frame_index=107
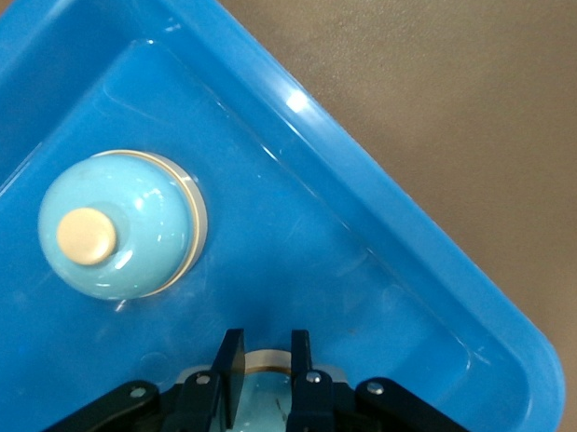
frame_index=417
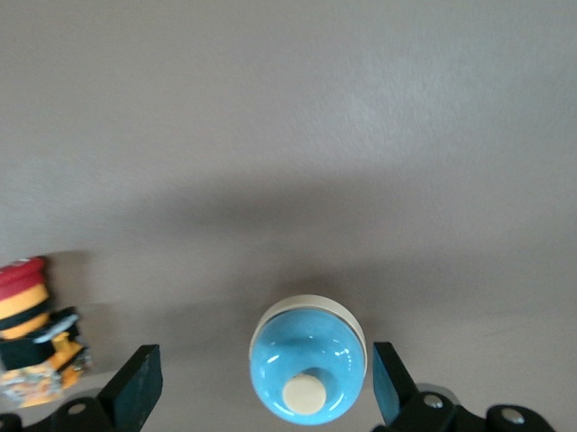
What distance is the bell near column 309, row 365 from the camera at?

Approx. 16.7 centimeters.

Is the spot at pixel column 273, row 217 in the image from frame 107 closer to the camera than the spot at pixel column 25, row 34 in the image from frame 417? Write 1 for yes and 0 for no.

1

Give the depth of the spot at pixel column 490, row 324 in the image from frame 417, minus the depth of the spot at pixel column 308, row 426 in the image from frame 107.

10.4 centimeters.

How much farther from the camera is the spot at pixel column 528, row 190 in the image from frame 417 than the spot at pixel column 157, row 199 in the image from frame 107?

4.1 centimeters.

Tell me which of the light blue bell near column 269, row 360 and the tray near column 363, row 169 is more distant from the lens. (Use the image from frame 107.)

The light blue bell.

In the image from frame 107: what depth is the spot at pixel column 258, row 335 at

Approx. 17.4 centimeters.

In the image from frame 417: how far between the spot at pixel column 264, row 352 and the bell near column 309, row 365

Approx. 2.4 centimeters.

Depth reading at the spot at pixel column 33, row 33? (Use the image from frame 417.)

Approx. 19.2 centimeters.

